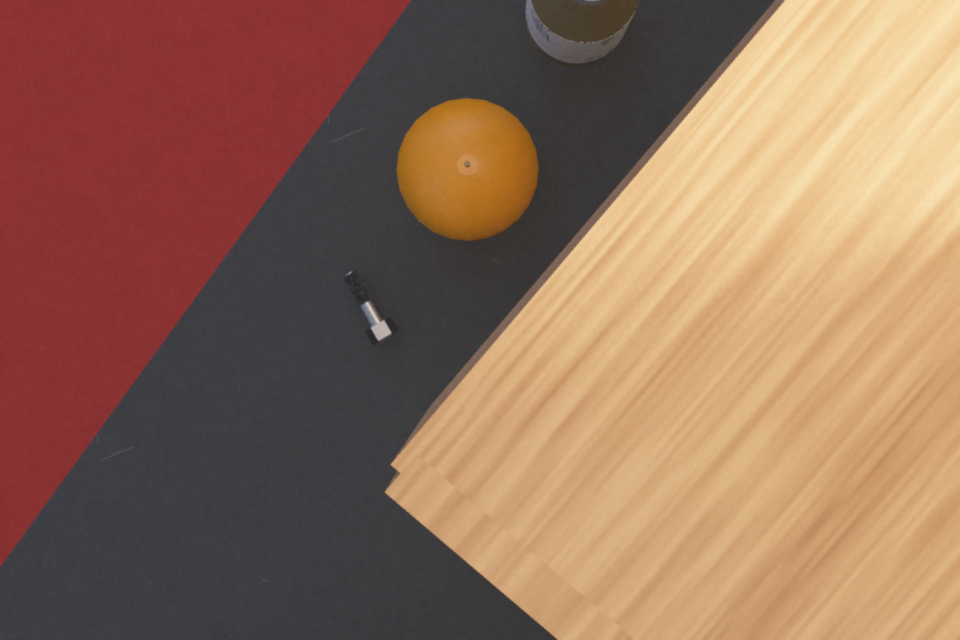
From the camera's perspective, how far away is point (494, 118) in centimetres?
103.7

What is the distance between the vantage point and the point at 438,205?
1.034 metres

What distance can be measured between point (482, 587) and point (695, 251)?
0.514 metres

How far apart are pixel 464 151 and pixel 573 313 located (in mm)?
437

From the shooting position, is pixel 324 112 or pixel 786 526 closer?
pixel 786 526

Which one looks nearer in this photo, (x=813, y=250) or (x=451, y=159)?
(x=813, y=250)

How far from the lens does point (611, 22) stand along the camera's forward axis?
975 millimetres

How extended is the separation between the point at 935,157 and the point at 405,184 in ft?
1.548

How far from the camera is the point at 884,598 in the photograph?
598mm

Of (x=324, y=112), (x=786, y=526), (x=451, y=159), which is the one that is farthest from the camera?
(x=324, y=112)

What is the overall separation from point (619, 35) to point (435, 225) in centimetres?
12.1

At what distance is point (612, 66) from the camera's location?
3.572 ft

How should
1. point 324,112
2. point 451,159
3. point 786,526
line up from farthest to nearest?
point 324,112, point 451,159, point 786,526

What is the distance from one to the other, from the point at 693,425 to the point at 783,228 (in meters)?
0.057

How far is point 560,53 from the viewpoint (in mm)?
1049

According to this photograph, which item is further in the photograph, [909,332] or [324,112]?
[324,112]

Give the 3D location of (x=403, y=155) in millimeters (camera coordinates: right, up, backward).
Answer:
(-35, 76, -1045)

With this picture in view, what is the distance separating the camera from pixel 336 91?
76.91 inches

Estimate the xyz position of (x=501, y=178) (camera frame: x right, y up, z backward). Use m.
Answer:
(0.010, 0.064, -1.031)

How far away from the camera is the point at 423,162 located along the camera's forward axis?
3.388ft

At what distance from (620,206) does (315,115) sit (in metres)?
1.375

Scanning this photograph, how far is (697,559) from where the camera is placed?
598 mm

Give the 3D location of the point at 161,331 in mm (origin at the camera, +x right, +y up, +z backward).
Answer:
(-274, -10, -1952)
